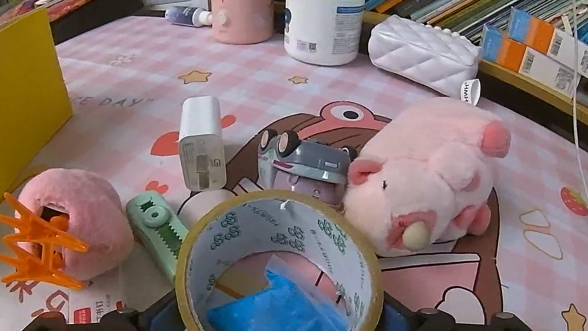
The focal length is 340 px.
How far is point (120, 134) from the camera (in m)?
0.28
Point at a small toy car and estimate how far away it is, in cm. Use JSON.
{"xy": [292, 162], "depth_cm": 17.4}
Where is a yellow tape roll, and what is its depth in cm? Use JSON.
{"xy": [261, 220], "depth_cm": 15.9}
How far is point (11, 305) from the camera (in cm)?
15.7
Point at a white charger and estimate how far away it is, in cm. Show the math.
Pixel: (200, 133)
Endpoints: (178, 146), (222, 141)
Size in the image = √((222 − 178)² + (146 − 141)²) = 44 px
Real size ≈ 2.7 cm
Depth = focal length × real size ÷ size in the image = 340 × 2.7 ÷ 44 = 20.9 cm
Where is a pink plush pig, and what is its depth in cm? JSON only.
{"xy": [419, 187], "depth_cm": 16.0}
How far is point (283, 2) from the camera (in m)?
0.44
